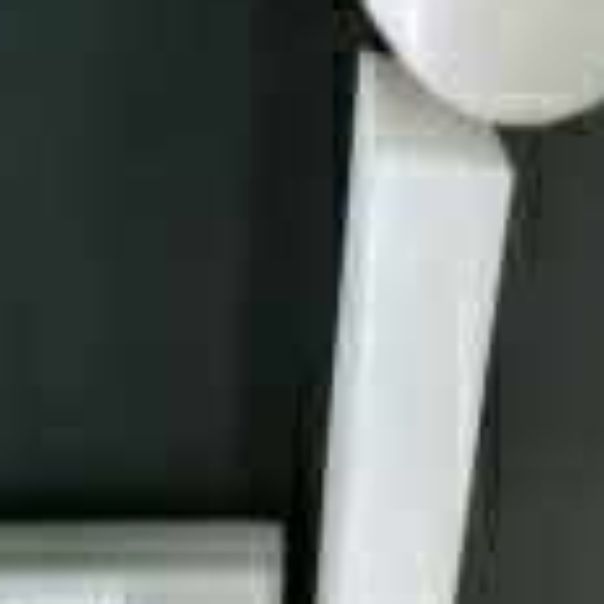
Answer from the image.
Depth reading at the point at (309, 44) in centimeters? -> 14.7
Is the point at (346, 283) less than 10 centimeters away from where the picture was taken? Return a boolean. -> false
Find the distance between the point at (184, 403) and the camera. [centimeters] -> 16.3
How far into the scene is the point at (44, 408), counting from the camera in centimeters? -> 16.2
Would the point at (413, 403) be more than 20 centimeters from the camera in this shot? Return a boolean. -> false
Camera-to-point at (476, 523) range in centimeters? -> 17.2
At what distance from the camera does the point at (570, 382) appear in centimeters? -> 16.5
